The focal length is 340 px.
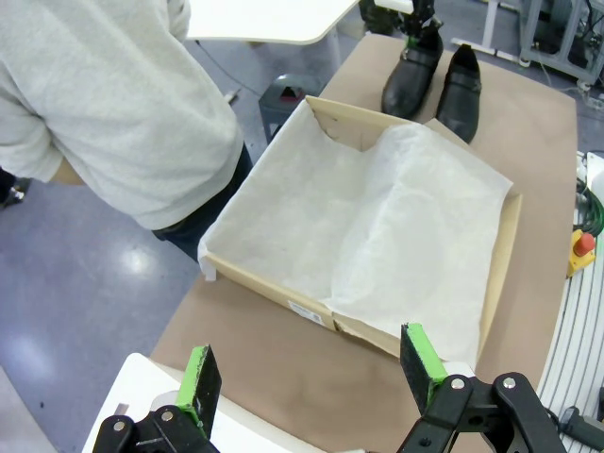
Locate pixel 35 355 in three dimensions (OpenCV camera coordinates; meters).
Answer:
(-1.736, 0.803, 1.639)

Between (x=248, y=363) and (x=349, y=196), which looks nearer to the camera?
(x=248, y=363)

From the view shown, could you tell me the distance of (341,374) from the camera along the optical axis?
0.477 m

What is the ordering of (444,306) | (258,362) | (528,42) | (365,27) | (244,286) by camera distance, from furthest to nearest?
(365,27) > (528,42) > (244,286) > (258,362) > (444,306)

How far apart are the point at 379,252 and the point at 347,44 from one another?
7.253 ft

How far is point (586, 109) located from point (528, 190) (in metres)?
1.967

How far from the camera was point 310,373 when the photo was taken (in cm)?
48.6

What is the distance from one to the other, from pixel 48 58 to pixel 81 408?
186.9 cm

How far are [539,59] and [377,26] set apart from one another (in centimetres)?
118.8

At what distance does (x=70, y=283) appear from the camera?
1.827m

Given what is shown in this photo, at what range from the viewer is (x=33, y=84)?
354 millimetres

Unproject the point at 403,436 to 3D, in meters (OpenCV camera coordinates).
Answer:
(0.146, 0.294, 0.418)

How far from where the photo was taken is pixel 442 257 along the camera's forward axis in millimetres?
470

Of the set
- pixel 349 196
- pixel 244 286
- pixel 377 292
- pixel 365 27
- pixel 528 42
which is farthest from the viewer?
pixel 365 27

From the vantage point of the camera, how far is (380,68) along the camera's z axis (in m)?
0.755

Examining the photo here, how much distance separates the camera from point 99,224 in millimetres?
1983

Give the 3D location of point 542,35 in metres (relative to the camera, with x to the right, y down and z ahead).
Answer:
(1.662, -1.361, 1.666)

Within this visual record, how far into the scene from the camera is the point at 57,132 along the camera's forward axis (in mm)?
454

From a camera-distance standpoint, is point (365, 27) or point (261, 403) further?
point (365, 27)

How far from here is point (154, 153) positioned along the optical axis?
0.569 meters

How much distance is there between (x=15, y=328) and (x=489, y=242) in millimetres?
2752

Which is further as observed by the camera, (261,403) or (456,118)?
(456,118)

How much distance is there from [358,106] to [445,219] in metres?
0.352
